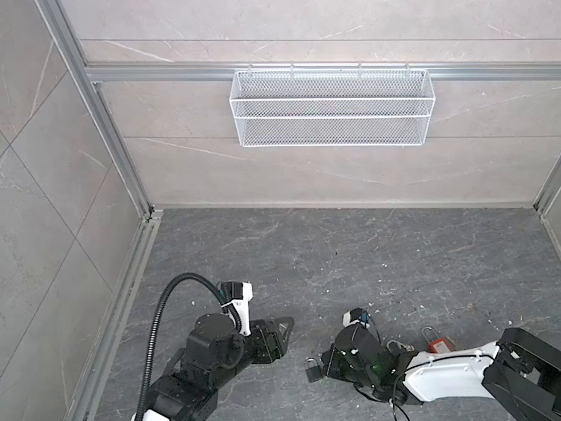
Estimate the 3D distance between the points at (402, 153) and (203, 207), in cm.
59.7
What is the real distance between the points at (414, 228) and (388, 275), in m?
0.187
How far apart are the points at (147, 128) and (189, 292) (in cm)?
43.5
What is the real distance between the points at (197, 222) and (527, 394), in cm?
97.3
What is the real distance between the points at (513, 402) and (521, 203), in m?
0.927
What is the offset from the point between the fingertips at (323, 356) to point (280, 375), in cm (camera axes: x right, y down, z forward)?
-9.3, 3.9, -0.9
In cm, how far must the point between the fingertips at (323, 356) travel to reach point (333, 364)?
10.6
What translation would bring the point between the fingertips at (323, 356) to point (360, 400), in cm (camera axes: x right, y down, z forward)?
7.8, 8.1, -3.9
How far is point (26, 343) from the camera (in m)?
0.777
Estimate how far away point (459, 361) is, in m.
0.577
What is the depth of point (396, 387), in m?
0.676
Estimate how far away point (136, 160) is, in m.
1.142
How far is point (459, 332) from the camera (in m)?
0.975
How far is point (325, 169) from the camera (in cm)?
117.2
